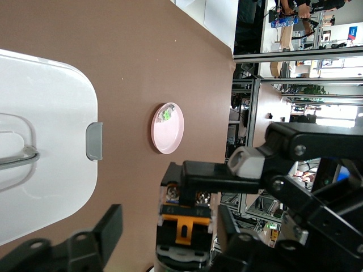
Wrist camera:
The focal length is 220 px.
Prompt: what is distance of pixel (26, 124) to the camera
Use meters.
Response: 0.277

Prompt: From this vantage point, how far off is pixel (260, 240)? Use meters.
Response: 0.114

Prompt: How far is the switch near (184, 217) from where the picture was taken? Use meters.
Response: 0.165

